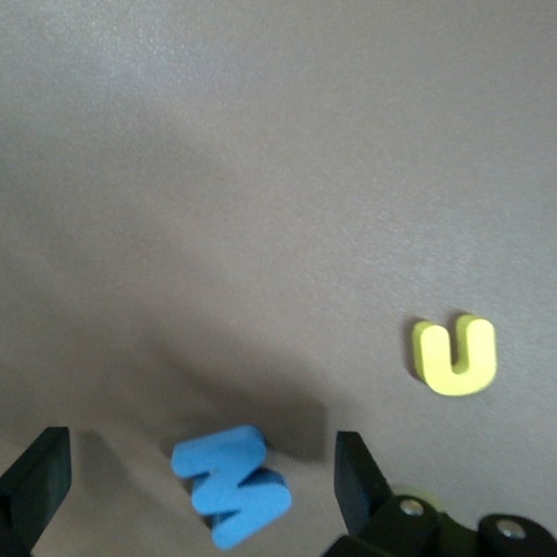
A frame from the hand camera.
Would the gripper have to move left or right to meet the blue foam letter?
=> right
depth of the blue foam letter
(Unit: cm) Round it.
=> 15
